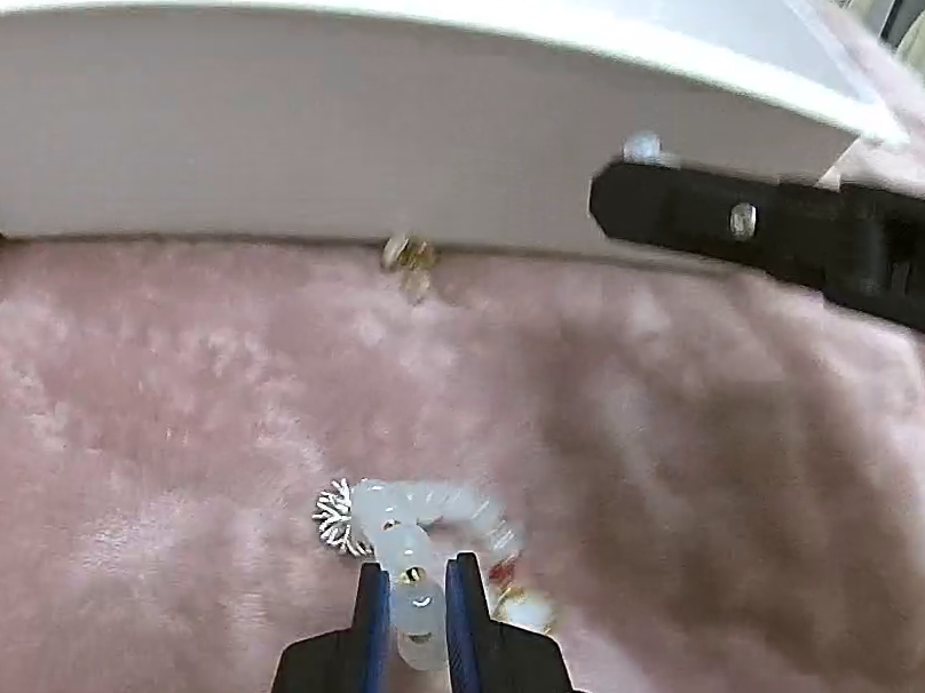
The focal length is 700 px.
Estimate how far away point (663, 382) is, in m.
0.217
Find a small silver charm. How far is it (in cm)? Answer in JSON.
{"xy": [330, 517], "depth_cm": 17.3}
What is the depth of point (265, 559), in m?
0.164
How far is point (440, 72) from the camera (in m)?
0.159
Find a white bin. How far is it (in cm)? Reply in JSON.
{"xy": [267, 16], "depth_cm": 13.6}
